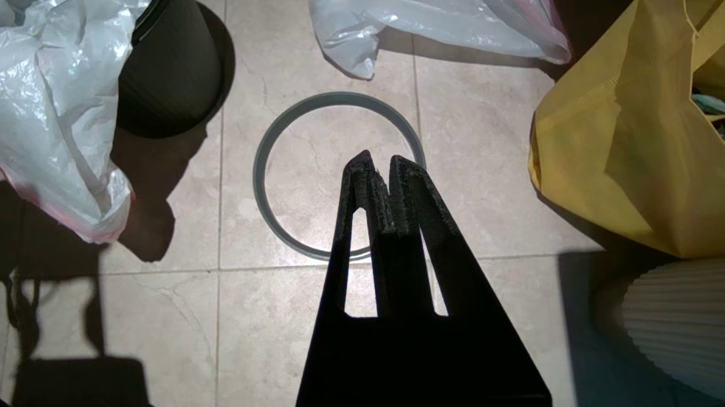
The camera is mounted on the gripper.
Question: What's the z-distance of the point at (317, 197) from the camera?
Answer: 26.9 inches

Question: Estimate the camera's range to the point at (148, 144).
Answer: 27.7 inches

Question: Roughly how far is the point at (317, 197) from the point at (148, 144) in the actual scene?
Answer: 10.7 inches

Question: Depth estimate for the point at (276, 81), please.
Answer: 28.2 inches

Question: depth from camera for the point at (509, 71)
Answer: 28.3 inches

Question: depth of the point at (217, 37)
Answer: 28.7 inches

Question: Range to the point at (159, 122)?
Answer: 25.5 inches

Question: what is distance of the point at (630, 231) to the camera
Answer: 22.7 inches

